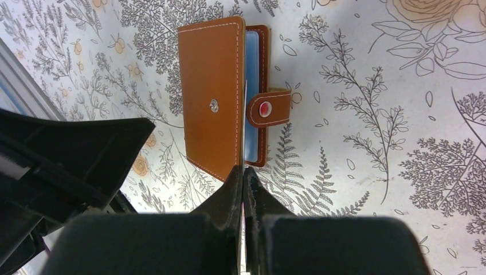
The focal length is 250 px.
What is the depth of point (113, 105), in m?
0.267
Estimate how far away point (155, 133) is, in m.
0.248
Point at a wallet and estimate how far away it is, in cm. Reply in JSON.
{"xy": [216, 110], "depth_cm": 15.1}
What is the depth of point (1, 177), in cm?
12.7
